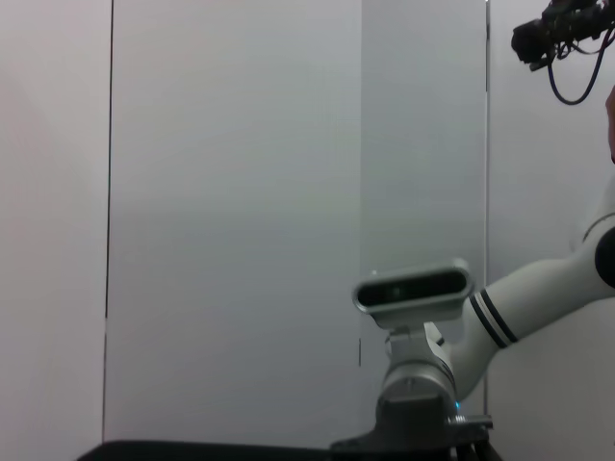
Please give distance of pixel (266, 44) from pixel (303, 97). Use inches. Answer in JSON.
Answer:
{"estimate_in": 3.9}
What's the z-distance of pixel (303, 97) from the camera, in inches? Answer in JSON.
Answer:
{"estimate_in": 35.1}
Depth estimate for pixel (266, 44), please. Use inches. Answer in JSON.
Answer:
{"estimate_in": 35.3}
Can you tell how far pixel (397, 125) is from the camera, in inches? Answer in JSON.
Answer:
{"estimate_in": 55.3}
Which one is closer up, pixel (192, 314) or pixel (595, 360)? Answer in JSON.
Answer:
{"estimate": "pixel (192, 314)"}
